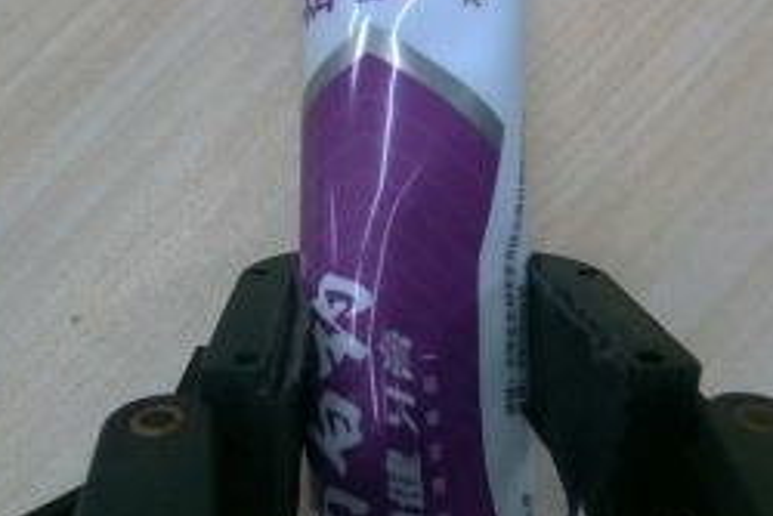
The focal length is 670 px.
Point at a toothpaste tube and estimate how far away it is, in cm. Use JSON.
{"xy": [412, 199], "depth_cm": 8.0}
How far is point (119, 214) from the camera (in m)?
0.116
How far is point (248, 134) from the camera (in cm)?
11.6
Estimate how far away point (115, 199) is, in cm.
11.6
